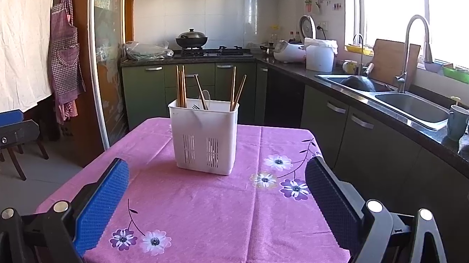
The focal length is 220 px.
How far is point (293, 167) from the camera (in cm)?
49.3
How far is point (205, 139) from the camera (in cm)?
45.6
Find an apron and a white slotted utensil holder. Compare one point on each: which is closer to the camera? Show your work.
Apron: pixel (66, 59), depth ≈ 120.6 cm
White slotted utensil holder: pixel (204, 139), depth ≈ 45.6 cm
Depths: 45.6 < 120.6
Answer: white slotted utensil holder
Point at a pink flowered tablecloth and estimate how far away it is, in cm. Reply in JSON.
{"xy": [216, 221], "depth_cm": 34.4}
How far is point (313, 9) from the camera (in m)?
1.837
